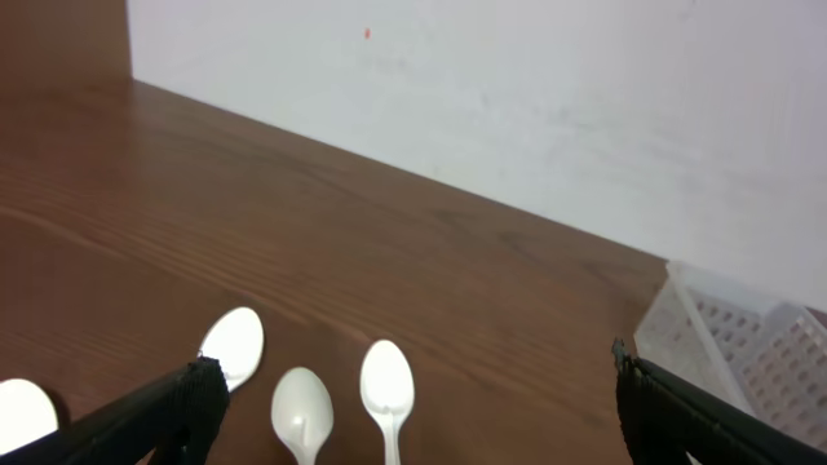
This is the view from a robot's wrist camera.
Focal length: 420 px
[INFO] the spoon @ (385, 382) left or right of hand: Left.
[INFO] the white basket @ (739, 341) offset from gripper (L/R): Right: 11.4 inches.
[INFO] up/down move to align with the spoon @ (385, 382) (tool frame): Down: 5.7 inches.
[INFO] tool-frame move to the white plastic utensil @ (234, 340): Left: 4.8 inches, down: 4.6 inches, forward: 5.9 inches.
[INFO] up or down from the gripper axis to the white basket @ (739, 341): Down.
